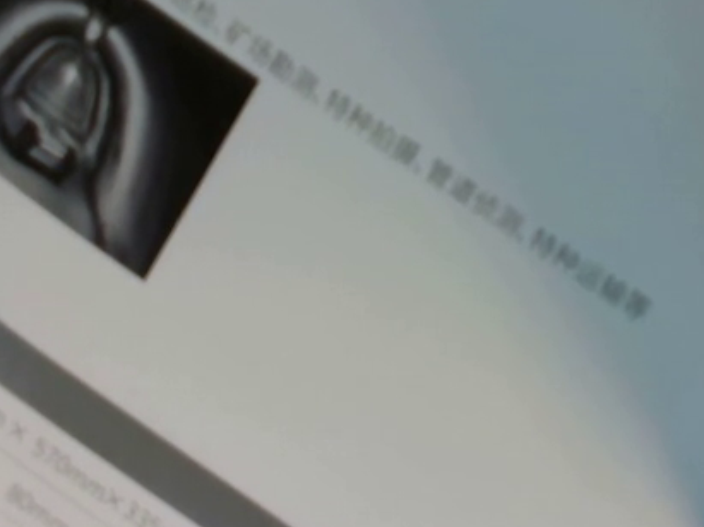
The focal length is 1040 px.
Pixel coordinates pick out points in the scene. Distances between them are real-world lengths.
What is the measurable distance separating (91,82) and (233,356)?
1.58 inches

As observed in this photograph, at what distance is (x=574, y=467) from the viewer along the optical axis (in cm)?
12.3

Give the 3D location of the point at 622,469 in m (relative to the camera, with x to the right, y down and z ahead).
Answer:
(0.032, 0.025, 0.121)

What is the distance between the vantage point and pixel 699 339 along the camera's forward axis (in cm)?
11.9

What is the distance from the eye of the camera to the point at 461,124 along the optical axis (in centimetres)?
12.5

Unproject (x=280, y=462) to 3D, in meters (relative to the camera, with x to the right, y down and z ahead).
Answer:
(-0.009, 0.026, 0.133)

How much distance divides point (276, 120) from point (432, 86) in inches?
0.80

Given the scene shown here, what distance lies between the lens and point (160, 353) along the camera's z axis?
138 mm

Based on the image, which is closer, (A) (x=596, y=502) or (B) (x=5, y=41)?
(A) (x=596, y=502)

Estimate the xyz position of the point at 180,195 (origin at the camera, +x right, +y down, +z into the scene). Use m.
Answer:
(-0.022, -0.009, 0.136)

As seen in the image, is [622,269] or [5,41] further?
[5,41]

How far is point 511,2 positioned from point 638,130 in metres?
0.02

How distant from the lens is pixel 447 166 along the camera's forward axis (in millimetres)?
126

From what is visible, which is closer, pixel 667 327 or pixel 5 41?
pixel 667 327

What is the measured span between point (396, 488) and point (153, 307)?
4.0cm

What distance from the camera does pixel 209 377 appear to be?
136 millimetres

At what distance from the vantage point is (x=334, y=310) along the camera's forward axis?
0.13 metres

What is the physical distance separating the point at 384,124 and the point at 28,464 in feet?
0.22

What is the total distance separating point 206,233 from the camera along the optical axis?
0.14m

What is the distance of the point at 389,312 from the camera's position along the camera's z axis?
0.13 m
